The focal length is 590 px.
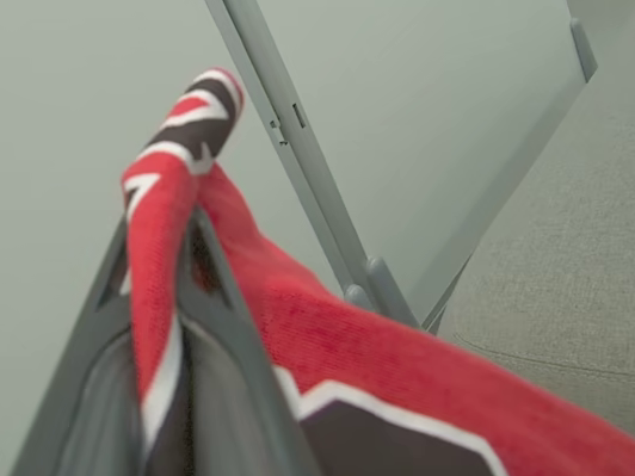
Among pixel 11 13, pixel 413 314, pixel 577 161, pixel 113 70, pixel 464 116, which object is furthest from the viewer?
pixel 464 116

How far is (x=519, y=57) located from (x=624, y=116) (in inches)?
23.39

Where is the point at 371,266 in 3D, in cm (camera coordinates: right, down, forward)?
(7.4, 3.9, 90.0)

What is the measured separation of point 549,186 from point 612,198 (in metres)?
0.08

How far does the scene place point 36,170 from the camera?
1.663 ft

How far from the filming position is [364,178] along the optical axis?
35.59 inches

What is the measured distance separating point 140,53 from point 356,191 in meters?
0.40

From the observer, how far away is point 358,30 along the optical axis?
0.89 meters

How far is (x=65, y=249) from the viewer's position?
53.3 cm

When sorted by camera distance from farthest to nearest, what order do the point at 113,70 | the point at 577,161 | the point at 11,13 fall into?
the point at 577,161
the point at 113,70
the point at 11,13

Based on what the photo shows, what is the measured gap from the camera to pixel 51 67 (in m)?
0.52

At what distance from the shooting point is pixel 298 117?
2.629ft

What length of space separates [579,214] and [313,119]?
1.134ft

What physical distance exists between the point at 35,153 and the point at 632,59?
2.485ft

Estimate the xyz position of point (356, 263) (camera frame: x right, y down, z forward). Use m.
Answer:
(0.052, 0.034, 0.888)

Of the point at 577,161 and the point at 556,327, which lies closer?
the point at 556,327

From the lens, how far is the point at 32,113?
1.643 feet

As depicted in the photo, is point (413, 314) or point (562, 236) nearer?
point (562, 236)

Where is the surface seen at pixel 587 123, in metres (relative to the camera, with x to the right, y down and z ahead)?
(0.306, -0.137, 0.772)

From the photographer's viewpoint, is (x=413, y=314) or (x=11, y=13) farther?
(x=413, y=314)

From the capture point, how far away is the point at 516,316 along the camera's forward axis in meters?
0.55

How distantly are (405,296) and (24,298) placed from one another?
0.63m

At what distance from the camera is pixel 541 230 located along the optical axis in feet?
2.02
